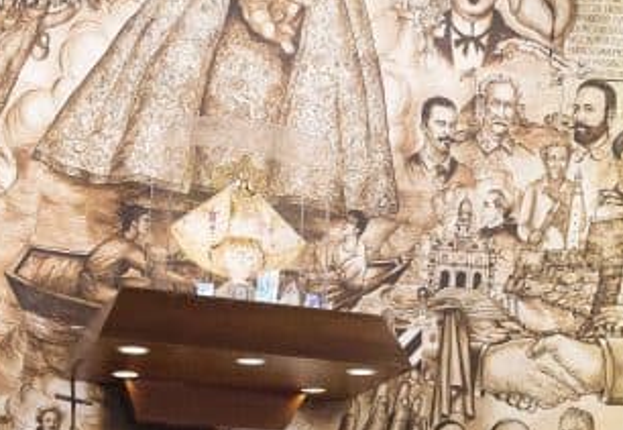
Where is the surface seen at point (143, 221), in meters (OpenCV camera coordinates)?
(-1.13, 0.05, 10.12)

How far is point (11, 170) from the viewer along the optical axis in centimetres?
1001

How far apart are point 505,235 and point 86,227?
2.93 meters

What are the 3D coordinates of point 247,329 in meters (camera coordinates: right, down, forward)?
(-0.37, 0.66, 8.54)

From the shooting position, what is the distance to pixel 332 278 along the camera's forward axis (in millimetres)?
10294

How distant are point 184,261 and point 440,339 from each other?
186 cm

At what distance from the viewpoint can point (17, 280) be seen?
32.2 feet

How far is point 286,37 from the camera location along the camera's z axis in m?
10.8

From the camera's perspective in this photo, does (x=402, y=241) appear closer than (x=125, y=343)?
No

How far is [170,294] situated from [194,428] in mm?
1439

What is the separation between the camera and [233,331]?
8.51 m

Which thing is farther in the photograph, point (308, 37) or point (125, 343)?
point (308, 37)

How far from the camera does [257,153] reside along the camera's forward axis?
10.5 m

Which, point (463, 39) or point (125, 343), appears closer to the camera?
point (125, 343)

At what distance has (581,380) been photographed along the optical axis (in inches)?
399

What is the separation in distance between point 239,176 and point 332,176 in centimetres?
67

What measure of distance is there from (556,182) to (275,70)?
2184 mm

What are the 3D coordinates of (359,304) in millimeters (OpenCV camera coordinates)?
(335, 629, 10295)

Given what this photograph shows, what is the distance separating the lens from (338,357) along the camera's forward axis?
860 centimetres

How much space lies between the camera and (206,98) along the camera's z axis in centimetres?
1050

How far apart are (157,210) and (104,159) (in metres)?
0.50
